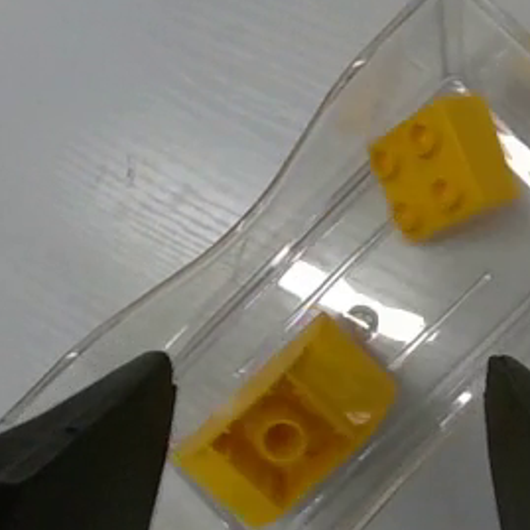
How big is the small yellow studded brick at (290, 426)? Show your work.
Real span ≈ 5.8 cm
Edges: (215, 499), (367, 353)
Span in the image = √((367 - 215)² + (499 - 353)²) = 211 px
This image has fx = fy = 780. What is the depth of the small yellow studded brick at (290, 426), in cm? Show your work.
Distance from the camera = focal length · real span / span in the image = 780 · 5.8 / 211 = 21.4 cm
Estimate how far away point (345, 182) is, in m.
0.241
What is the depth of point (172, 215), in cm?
24.9
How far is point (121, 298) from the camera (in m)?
0.250
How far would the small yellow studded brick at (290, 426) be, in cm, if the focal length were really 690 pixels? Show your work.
Distance from the camera = focal length · real span / span in the image = 690 · 5.8 / 211 = 19.0 cm
